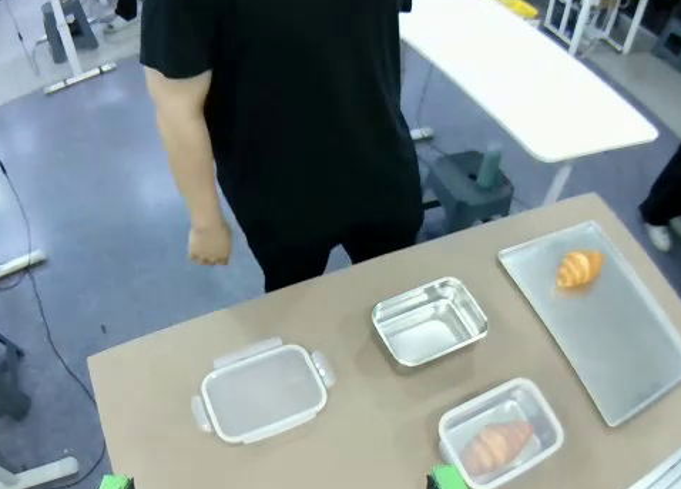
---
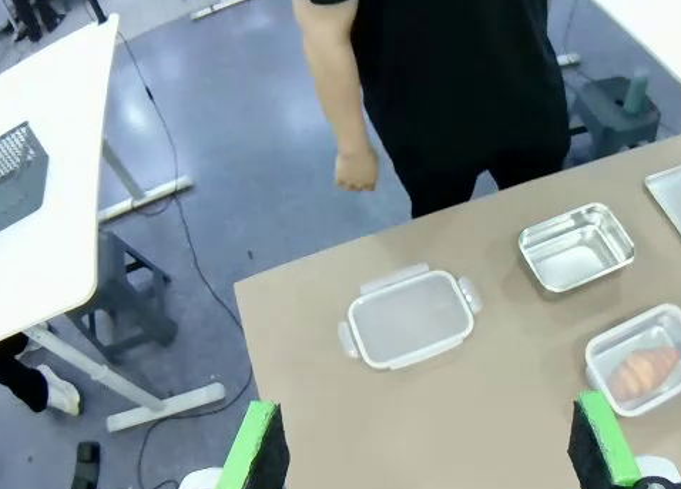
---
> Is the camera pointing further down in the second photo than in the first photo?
Yes.
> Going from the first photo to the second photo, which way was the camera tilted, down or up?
Down.
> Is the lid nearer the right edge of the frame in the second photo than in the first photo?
Yes.
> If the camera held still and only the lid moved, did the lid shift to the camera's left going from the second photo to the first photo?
Yes.
